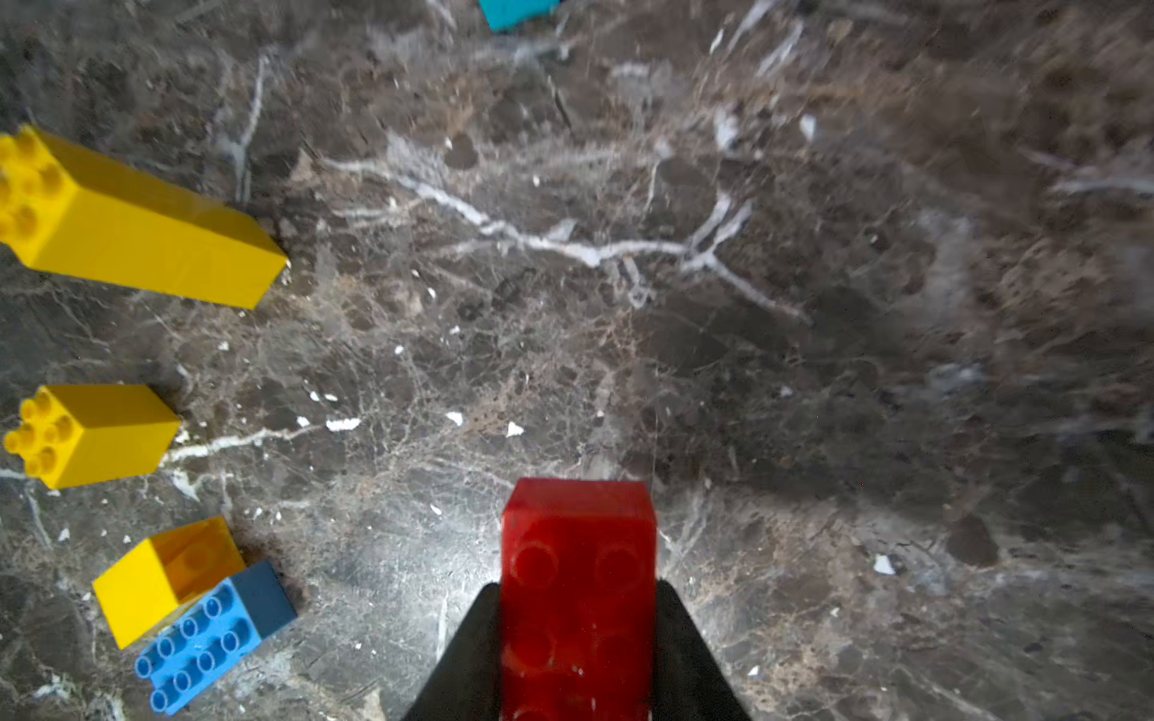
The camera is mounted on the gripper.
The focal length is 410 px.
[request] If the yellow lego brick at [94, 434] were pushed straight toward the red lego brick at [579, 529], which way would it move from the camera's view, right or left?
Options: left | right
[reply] right
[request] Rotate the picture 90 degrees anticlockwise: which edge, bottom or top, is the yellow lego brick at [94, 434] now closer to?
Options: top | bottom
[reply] bottom
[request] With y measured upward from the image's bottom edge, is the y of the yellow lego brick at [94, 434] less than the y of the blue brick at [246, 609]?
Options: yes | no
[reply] no
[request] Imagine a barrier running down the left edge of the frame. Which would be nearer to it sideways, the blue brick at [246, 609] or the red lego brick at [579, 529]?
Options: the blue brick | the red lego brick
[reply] the blue brick
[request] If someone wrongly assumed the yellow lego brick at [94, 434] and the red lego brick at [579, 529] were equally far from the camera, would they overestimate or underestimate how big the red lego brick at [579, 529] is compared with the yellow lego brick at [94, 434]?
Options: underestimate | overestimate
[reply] overestimate
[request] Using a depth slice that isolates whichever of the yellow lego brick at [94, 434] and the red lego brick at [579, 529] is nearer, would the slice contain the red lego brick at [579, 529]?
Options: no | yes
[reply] yes
